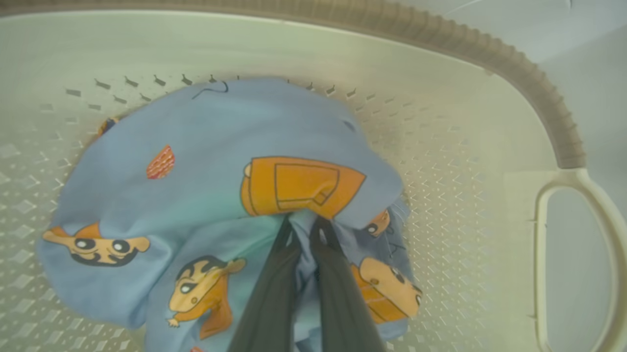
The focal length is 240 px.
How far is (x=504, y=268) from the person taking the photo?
6.13 inches

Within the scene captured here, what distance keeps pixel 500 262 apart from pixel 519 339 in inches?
1.84

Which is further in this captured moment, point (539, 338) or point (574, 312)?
point (574, 312)

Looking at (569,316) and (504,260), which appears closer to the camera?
(504,260)

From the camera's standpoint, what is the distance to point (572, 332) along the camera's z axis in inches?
10.52

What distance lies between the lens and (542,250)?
0.439 feet

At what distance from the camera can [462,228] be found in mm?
180

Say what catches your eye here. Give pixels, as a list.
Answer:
- clothes (196,147)
- basket (465,127)

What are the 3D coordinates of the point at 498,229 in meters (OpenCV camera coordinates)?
(0.124, 0.039, 0.157)

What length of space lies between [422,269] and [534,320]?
0.082m

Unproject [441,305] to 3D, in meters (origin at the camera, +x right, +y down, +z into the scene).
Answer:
(0.107, 0.112, 0.197)

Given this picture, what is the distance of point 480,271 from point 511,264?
0.024 metres

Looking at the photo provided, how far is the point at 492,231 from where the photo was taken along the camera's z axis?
0.530 feet

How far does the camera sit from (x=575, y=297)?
0.883 ft

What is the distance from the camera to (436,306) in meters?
0.199

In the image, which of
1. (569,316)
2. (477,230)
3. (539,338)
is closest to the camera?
(539,338)

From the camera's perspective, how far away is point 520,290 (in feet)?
0.477
